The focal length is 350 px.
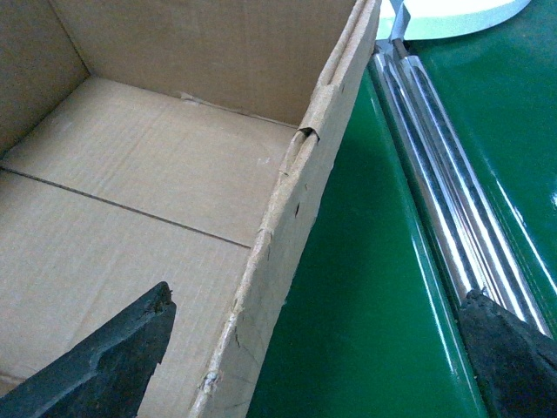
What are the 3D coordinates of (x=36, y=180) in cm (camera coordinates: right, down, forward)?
(-23.6, -3.5, 33.6)

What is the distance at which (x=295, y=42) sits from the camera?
0.951ft

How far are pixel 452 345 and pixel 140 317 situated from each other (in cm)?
28.1

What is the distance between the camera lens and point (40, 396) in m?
0.062

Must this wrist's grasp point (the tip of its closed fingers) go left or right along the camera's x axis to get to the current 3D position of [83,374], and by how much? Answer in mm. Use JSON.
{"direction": "left", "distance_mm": 46}

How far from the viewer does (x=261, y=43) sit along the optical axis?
30.2 cm

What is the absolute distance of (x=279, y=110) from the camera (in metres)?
0.363

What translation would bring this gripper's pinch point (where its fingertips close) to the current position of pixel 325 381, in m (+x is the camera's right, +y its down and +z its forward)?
(0.025, 0.105, 0.169)

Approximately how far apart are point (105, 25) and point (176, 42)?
0.076 m

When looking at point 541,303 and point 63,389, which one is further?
point 541,303

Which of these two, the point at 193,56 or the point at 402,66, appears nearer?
the point at 193,56

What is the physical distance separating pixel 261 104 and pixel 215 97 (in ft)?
0.175

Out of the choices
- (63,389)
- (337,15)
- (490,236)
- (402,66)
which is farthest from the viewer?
(402,66)

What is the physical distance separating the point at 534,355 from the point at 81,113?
43.2 cm

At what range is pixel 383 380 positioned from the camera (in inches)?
10.77

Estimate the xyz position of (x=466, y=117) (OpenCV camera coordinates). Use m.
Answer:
(0.222, -0.119, 0.418)

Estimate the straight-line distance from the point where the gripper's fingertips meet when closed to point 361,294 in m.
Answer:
0.218

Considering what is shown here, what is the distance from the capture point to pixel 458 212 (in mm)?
347

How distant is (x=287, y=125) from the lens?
0.375 m

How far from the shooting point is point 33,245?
0.988ft

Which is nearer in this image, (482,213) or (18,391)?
(18,391)

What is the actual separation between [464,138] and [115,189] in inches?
15.01

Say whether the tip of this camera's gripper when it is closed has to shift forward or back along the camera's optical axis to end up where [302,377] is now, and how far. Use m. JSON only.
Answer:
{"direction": "forward", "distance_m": 0.168}

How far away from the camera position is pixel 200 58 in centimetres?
33.9

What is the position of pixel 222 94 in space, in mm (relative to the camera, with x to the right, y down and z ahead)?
(-63, -129, 370)

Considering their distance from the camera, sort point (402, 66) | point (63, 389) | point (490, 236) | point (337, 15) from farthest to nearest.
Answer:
1. point (402, 66)
2. point (490, 236)
3. point (337, 15)
4. point (63, 389)
